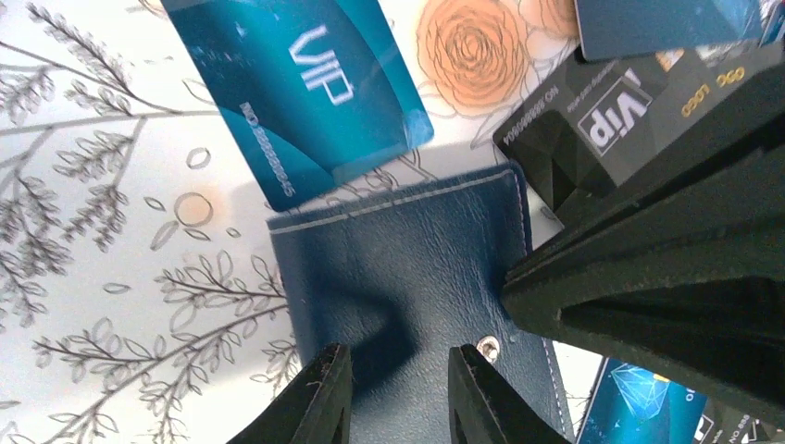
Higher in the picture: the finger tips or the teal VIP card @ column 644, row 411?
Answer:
The finger tips are higher in the picture.
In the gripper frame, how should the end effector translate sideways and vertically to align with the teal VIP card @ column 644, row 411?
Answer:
It's 3.8 inches right and 2.4 inches down.
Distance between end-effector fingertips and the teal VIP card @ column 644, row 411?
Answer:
Estimated at 4.7 inches.
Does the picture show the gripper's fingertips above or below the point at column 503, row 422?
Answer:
In the picture, the gripper's fingertips are above the point at column 503, row 422.
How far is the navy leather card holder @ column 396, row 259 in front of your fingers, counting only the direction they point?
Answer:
Around 1.0 inches to go.
